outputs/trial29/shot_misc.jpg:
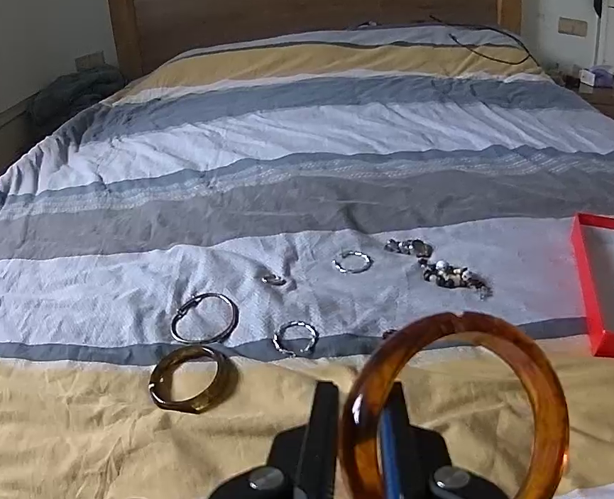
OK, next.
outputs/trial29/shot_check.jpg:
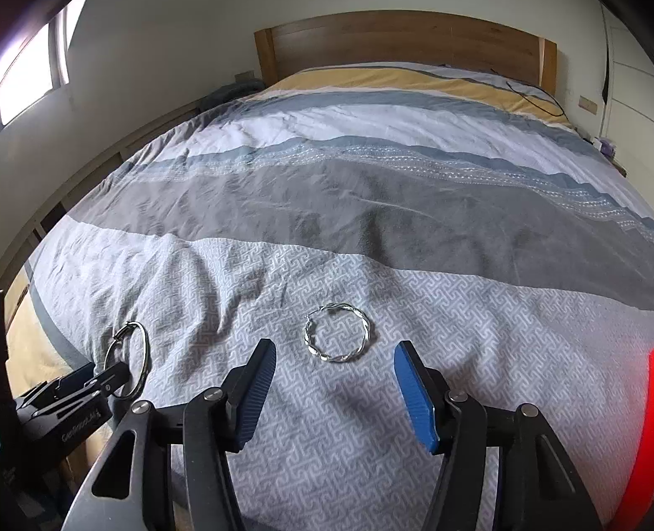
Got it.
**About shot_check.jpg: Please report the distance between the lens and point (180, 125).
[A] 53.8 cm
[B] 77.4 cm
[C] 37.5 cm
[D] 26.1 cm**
B

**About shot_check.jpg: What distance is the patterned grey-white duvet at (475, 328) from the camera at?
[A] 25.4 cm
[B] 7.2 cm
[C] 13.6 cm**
C

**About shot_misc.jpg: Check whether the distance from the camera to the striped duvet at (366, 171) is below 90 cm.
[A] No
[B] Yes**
B

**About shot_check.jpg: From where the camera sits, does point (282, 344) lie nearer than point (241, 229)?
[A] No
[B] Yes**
B

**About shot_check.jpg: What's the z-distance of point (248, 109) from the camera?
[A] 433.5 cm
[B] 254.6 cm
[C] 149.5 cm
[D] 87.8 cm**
D

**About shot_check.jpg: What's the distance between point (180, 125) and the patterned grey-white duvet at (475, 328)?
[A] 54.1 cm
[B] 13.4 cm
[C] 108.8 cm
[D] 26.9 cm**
C

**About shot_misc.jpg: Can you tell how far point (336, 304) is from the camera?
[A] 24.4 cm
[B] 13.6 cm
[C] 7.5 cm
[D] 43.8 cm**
D

